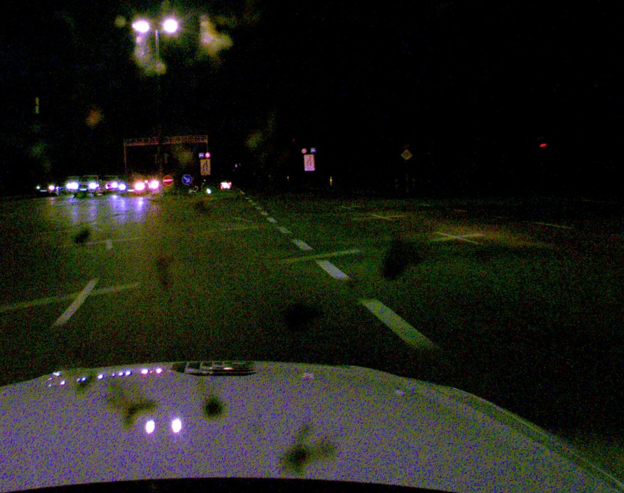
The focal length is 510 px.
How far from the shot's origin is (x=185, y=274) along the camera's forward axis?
25.4 feet

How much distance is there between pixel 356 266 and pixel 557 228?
8.07 meters

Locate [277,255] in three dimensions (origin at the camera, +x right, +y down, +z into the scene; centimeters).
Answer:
(-69, 17, 979)

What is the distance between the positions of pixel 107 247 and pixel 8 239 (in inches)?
130

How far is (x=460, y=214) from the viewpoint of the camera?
19.2 meters

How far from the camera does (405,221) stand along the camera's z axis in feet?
53.8

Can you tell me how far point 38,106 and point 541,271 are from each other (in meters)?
31.0

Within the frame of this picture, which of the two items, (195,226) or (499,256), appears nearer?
(499,256)

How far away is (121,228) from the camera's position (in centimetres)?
1420

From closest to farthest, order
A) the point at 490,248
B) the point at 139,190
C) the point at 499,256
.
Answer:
the point at 499,256 → the point at 490,248 → the point at 139,190

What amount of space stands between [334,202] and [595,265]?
58.3 feet

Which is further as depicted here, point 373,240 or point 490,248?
point 373,240

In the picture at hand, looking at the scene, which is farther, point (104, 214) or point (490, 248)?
point (104, 214)

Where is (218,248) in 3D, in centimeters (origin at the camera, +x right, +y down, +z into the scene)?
(-196, 7, 1051)

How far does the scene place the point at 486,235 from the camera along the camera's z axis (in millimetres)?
13144

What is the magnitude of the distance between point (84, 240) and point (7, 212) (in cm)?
1223

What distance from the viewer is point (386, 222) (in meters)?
16.2

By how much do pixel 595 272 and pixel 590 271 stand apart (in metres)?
0.06

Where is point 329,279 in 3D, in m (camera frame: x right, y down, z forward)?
(0.18, 0.45, 7.68)

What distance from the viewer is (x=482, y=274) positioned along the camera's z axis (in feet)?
27.0

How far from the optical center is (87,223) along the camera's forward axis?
15.5 metres

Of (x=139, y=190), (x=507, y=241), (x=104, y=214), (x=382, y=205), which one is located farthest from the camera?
(x=139, y=190)

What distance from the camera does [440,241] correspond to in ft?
39.4
